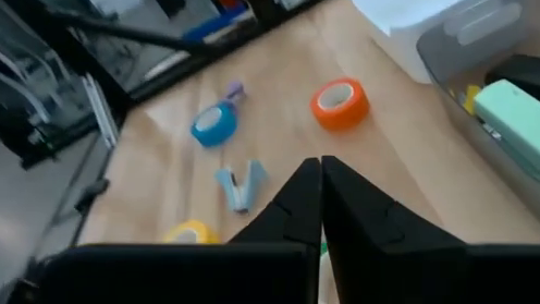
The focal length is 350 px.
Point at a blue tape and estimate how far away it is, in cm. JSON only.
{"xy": [213, 125], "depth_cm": 48.0}
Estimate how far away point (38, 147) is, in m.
0.766
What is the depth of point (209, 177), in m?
0.440
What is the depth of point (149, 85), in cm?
74.8
